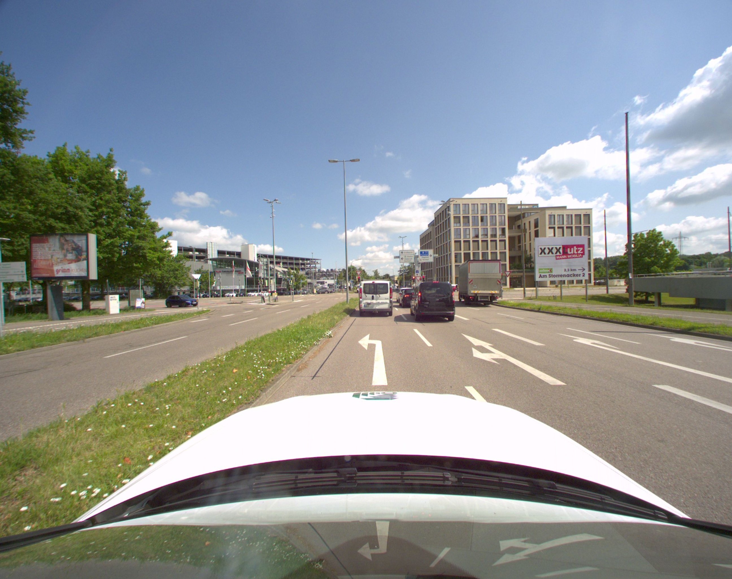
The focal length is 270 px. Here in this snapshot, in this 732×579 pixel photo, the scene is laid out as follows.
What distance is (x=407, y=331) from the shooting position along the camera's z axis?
379 inches

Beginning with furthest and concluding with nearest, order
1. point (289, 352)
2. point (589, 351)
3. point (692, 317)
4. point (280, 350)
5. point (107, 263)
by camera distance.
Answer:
point (107, 263) → point (692, 317) → point (589, 351) → point (280, 350) → point (289, 352)

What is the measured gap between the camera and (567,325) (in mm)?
10865

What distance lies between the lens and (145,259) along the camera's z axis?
2865cm

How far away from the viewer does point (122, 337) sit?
10.9 m

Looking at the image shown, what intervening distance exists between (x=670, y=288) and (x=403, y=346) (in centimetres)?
2251

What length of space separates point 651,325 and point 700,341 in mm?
2587

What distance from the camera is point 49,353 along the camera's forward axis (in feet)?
26.8

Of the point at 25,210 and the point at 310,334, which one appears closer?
the point at 310,334

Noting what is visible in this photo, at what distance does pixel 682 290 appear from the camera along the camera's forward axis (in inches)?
705

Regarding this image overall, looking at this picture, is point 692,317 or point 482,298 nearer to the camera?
point 692,317

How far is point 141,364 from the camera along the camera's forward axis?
597cm

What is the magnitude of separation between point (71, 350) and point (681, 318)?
2121 centimetres

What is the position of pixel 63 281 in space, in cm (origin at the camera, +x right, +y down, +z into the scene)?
(-1942, -41, 1732)

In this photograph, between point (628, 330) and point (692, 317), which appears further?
point (692, 317)

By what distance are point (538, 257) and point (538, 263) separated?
0.60 m

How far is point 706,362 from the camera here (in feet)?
17.9

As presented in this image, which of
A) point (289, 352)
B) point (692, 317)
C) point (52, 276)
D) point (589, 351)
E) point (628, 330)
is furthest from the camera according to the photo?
point (52, 276)

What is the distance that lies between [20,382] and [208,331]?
5980 mm

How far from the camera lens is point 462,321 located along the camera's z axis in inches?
494

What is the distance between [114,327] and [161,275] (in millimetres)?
61977

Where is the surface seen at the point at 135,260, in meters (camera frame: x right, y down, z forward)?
(-24.12, -2.76, 28.02)

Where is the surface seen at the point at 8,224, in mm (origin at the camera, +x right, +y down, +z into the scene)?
(-27383, -4729, 20675)
